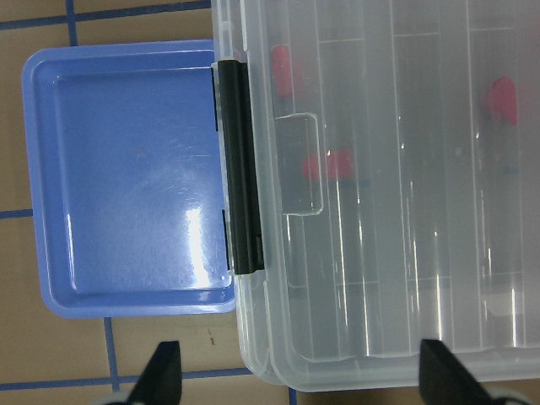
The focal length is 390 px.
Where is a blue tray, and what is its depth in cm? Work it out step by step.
Pixel: (122, 135)
Endpoints: (116, 46), (138, 315)
Apparent size = √((138 − 116)² + (315 − 46)²) = 270 px
Physical size ≈ 33.3 cm
Depth = focal length × physical size / apparent size = 390 × 33.3 / 270 = 48.1 cm
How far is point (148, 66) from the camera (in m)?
0.488
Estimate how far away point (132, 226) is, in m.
0.508
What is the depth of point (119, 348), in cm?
52.0
